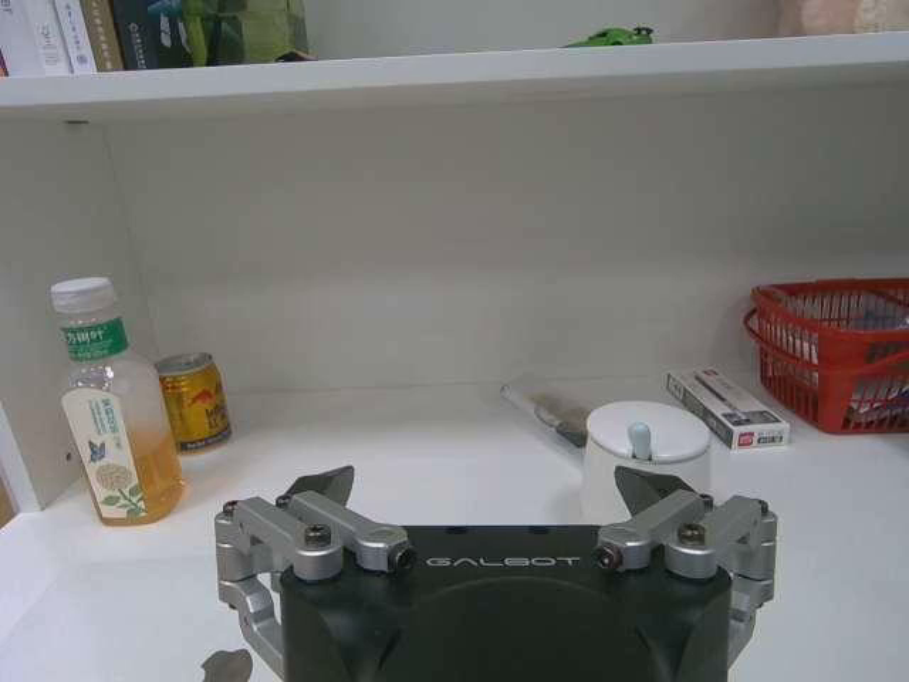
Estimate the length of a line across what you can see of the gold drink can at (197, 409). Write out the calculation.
Physical span ≈ 9.6 cm
Opposite edges: (184, 356), (207, 445)
Span in pixels = √((207 − 184)² + (445 − 356)²) = 92 px
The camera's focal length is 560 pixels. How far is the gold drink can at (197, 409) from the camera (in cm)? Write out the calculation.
Distance from the camera = focal length × physical span / span in pixels = 560 × 9.6 / 92 = 58.4 cm
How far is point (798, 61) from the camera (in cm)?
37.2
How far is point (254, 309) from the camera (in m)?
0.681
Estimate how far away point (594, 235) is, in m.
0.651
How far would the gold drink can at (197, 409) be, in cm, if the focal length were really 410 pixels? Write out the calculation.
Distance from the camera = focal length × physical span / span in pixels = 410 × 9.6 / 92 = 42.8 cm
